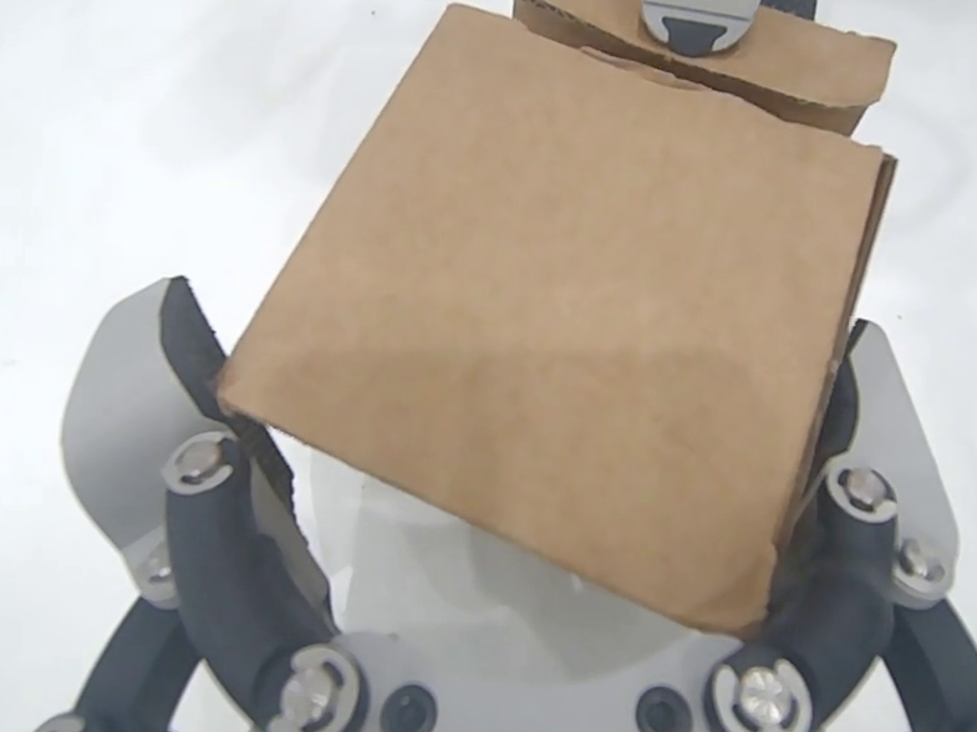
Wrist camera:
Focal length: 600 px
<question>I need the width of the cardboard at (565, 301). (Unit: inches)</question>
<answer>3.3 inches</answer>
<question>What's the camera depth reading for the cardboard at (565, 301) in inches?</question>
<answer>3.5 inches</answer>
